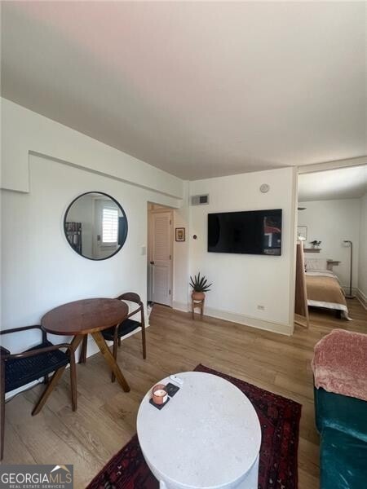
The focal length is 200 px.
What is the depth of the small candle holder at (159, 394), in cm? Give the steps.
Edges: (159, 383), (159, 405)
Real size ≈ 13.8 cm
Size in the image = 405 - 383 = 22 px
Depth = focal length · real size / size in the image = 200 · 13.8 / 22 = 125.5 cm
